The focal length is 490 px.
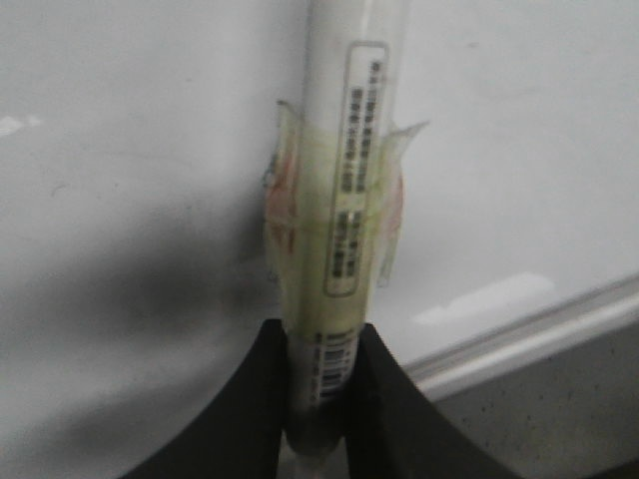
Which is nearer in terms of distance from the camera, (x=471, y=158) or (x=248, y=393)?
(x=248, y=393)

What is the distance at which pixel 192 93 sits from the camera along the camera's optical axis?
0.107m

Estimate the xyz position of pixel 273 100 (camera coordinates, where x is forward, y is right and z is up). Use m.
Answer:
(0.111, -0.011, 0.027)

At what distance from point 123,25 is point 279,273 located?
5.8 centimetres

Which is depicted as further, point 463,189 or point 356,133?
point 463,189

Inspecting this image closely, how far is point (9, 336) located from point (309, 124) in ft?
0.351

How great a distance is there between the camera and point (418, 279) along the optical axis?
0.490ft

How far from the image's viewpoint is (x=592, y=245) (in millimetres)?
158

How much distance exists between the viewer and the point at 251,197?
4.84 inches

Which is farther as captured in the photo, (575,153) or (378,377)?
(575,153)

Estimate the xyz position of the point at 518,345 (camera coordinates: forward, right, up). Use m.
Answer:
(0.171, 0.069, -0.044)

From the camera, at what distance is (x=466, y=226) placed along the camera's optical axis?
0.142 metres

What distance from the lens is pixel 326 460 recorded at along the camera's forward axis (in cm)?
9.9

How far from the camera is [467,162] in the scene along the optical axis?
13.1 centimetres

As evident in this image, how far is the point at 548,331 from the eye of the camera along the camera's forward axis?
0.561ft

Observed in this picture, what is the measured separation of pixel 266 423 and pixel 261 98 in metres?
0.068

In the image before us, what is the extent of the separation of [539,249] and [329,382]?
0.306 feet

